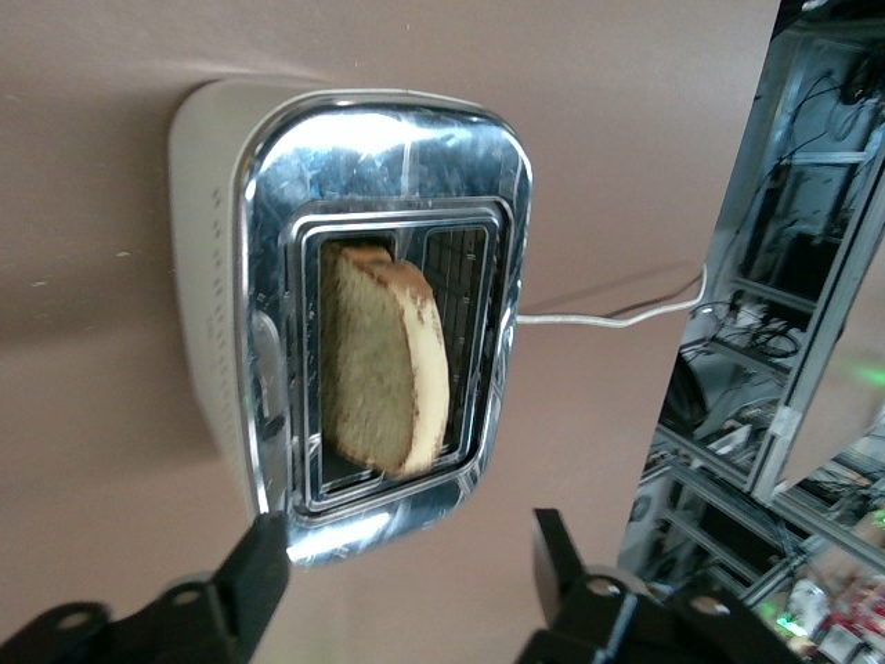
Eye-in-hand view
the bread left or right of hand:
Left
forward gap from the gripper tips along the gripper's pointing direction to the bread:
6.8 centimeters
